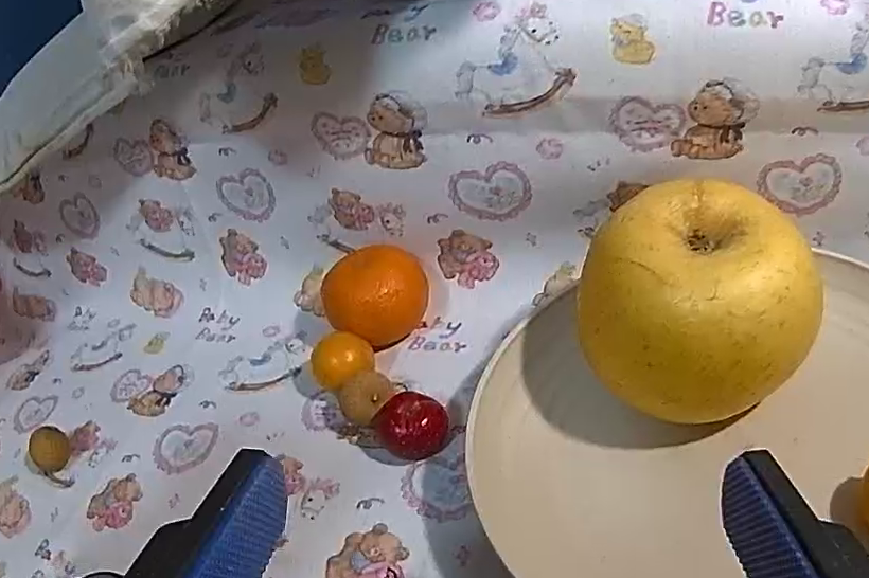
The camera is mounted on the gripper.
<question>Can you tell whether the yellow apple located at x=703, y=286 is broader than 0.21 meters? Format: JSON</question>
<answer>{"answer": false}</answer>
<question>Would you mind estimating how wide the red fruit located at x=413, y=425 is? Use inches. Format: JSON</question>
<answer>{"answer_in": 1.1}</answer>
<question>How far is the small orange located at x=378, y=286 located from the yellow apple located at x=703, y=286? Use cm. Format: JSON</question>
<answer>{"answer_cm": 15.1}</answer>
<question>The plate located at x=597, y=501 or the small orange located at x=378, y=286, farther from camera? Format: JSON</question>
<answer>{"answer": "small orange"}</answer>
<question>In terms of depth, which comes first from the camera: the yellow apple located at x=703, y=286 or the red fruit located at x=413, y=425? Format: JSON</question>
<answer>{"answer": "yellow apple"}</answer>
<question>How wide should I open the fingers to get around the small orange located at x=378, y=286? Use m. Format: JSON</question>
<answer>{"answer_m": 0.048}</answer>
